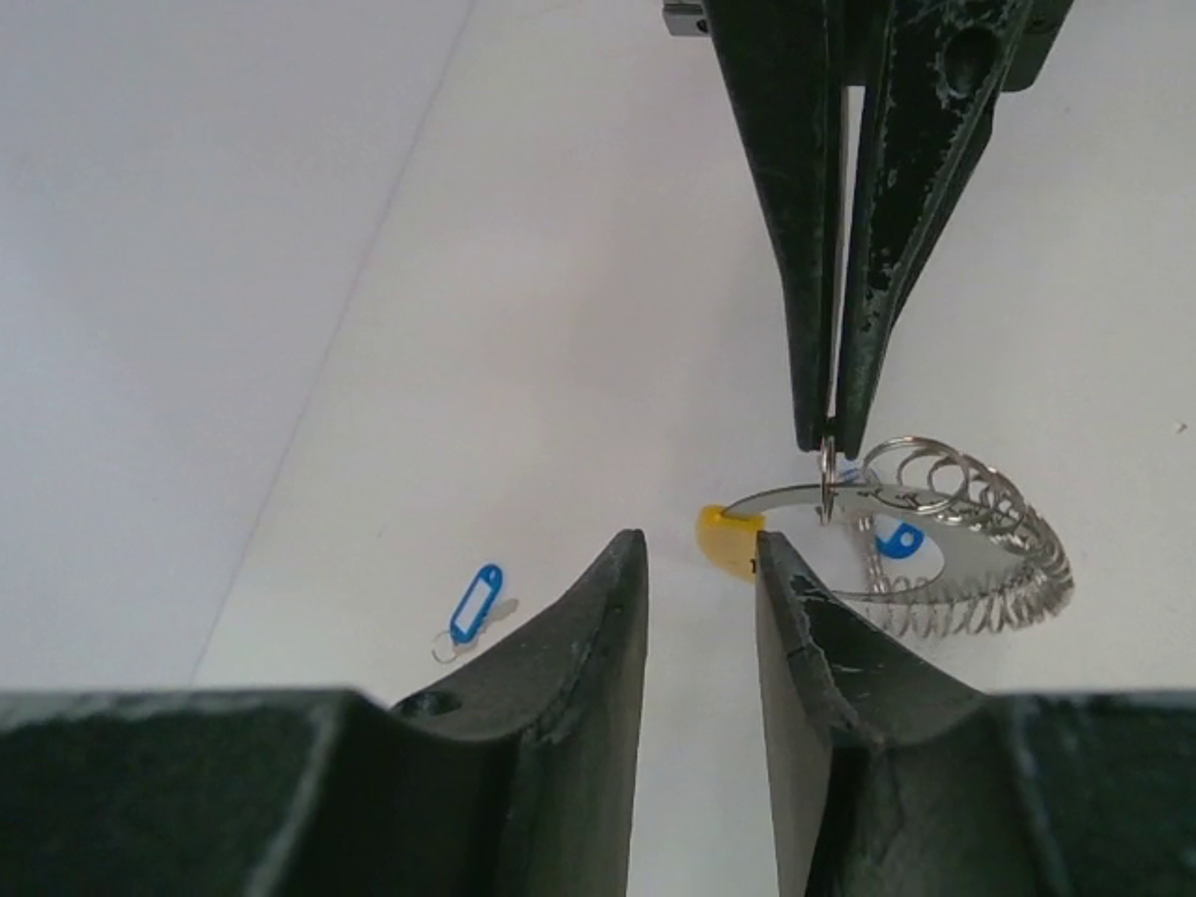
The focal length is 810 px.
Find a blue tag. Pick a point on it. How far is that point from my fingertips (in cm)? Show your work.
Where the fingertips would meet: at (699, 548), depth ≈ 14.9 cm
Blue tag: at (481, 593), depth ≈ 46.2 cm
Ahead = object depth - fingertip depth = 46.2 - 14.9 = 31.3 cm
Right of the fingertips ≈ -13.0 cm
Down from the fingertips ≈ 6.2 cm
Straight-line distance = √(ahead² + right² + down²) = √(31.3² + (-13.0)² + 6.2²) = 34.5 cm
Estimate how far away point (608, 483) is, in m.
0.435
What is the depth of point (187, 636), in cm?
62.0
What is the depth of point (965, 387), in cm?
33.3
